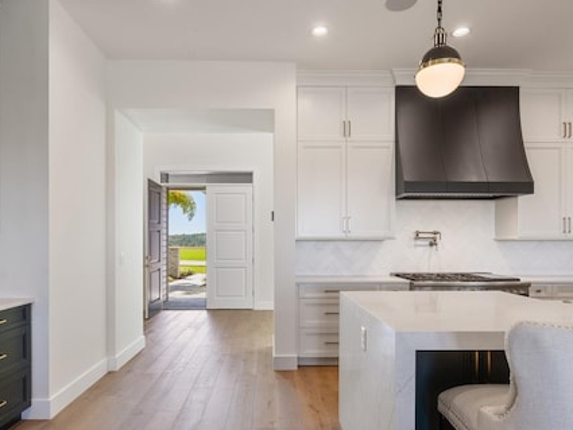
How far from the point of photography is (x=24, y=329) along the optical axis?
96.7 inches

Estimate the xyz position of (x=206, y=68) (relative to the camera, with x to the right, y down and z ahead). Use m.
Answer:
(-0.77, -1.41, 3.75)

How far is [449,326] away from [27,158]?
2.68m

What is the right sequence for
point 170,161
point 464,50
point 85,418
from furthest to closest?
point 170,161, point 464,50, point 85,418

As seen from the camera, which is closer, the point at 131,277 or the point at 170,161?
the point at 131,277

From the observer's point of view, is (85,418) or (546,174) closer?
(85,418)

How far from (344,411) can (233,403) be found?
3.01ft

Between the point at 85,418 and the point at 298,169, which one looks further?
the point at 298,169

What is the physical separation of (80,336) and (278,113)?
2599 mm

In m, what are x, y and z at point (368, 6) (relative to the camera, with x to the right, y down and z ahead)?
(0.59, -1.53, 2.98)

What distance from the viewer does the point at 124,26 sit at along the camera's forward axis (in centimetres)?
308

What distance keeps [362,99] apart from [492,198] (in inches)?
70.2

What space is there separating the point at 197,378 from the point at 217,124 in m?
2.60

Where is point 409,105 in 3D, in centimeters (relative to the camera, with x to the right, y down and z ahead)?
(120, -109, 407)

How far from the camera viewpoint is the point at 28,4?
259 cm

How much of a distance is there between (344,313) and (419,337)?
898 millimetres

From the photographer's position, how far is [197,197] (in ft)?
39.7

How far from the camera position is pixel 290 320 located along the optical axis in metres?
3.78

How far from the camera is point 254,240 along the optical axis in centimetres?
669

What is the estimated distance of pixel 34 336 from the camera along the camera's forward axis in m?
2.52

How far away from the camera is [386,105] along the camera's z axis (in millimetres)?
4111

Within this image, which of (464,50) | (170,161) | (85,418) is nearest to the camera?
(85,418)

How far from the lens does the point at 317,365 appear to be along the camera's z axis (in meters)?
3.86
